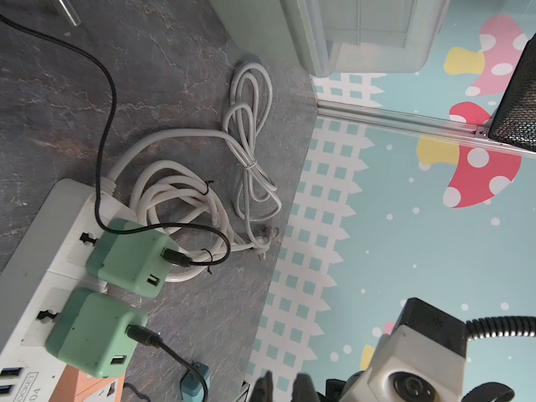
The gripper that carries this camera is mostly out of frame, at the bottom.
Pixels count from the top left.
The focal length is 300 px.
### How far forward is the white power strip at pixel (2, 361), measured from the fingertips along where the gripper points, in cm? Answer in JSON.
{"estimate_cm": 5.4}

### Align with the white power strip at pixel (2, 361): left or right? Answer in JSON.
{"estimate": "left"}

